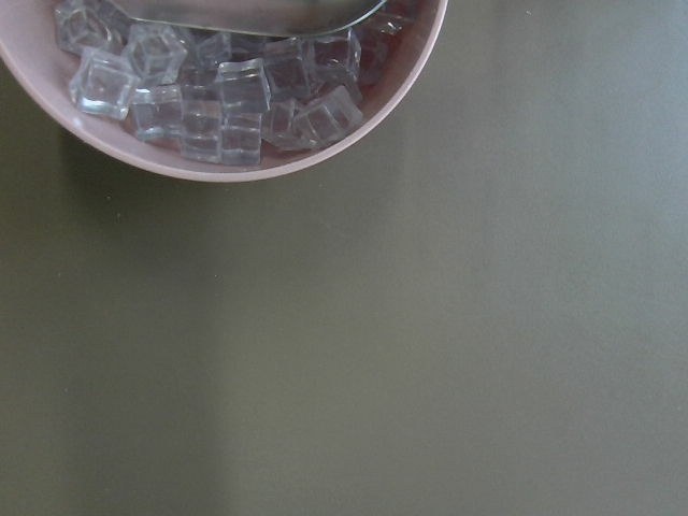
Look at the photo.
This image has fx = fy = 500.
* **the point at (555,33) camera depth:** 32.1 centimetres.
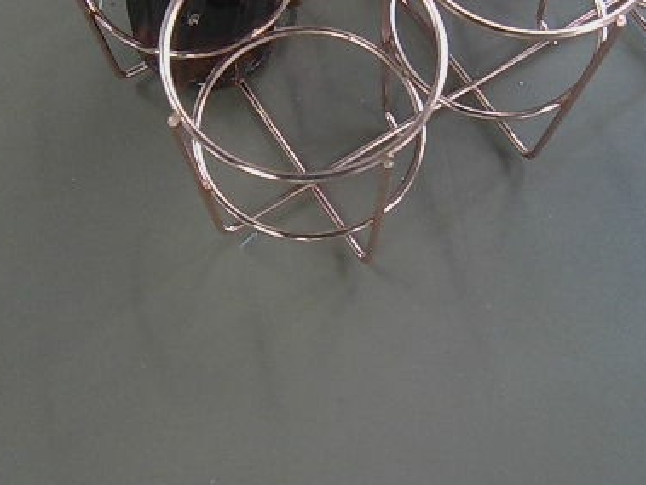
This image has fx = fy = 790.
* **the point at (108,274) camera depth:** 34.4 centimetres.
